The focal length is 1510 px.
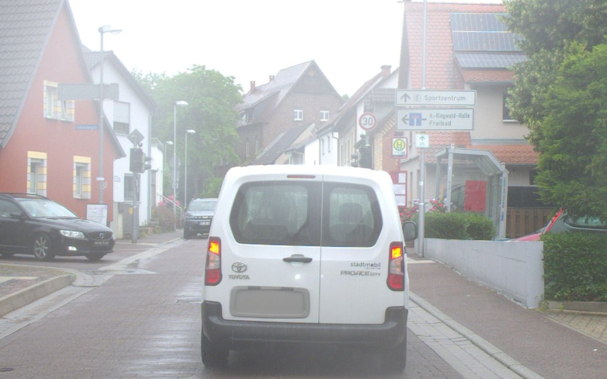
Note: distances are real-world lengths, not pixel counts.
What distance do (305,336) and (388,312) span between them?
0.70 metres

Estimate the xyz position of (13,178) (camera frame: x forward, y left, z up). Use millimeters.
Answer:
(45712, 8783, 315)

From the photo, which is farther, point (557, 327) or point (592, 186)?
point (592, 186)

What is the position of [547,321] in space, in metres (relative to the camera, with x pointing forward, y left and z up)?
(18.38, -2.97, -1.60)

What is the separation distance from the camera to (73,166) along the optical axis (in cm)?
4907

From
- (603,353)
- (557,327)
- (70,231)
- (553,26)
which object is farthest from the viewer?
(553,26)

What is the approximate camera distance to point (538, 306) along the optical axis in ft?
66.6

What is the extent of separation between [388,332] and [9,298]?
8.66m

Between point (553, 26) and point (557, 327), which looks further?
point (553, 26)

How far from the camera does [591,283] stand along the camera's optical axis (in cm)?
1979

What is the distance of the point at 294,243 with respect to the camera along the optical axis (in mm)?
12330

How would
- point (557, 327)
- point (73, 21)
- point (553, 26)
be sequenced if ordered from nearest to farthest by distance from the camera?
point (557, 327) → point (553, 26) → point (73, 21)

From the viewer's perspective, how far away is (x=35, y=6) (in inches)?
1954

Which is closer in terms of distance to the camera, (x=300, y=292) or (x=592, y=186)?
(x=300, y=292)

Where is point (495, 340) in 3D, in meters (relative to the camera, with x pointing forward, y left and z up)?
(16.23, -2.06, -1.61)

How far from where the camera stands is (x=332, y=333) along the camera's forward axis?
40.2ft

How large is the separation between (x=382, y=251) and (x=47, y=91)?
3640cm

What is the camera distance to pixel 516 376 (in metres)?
13.2

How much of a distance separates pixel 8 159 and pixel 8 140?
59 centimetres

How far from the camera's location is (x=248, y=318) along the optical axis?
12.4m

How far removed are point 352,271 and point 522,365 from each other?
8.39 ft

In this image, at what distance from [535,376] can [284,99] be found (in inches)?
131

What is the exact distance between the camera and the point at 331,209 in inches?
482
